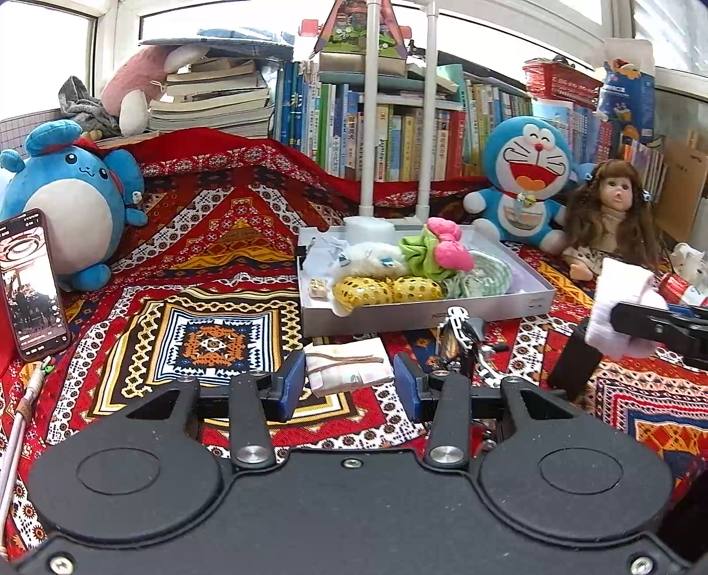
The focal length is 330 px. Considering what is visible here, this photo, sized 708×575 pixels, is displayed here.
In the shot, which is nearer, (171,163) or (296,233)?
(171,163)

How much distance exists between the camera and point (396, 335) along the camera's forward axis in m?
0.322

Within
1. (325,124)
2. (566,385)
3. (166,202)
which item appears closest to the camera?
(566,385)

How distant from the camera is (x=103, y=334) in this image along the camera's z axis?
276 mm

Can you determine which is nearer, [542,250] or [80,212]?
[80,212]

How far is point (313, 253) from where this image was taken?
0.466 metres

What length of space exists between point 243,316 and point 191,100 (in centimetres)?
34.9

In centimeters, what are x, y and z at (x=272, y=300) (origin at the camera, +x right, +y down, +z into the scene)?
(-8.9, 2.4, 36.3)

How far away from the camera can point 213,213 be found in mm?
475

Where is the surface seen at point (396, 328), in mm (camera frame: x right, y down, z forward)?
(44, 49, 326)

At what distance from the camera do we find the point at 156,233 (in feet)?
1.495

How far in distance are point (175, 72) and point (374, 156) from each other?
1.254 ft

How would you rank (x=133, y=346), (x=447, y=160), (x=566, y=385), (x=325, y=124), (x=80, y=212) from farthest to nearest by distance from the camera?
(x=447, y=160)
(x=325, y=124)
(x=80, y=212)
(x=133, y=346)
(x=566, y=385)

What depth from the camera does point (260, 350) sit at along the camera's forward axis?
29.2cm

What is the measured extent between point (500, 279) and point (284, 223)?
335 mm

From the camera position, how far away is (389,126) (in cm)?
55.3

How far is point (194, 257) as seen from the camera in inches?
17.78

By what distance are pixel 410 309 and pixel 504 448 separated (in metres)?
0.260

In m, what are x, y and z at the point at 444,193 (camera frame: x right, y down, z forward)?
(0.172, -0.159, 0.584)

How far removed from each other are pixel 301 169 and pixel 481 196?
12.35 inches

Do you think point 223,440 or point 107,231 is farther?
point 107,231

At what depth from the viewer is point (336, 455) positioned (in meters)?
0.060

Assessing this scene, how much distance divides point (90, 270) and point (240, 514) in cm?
46.7
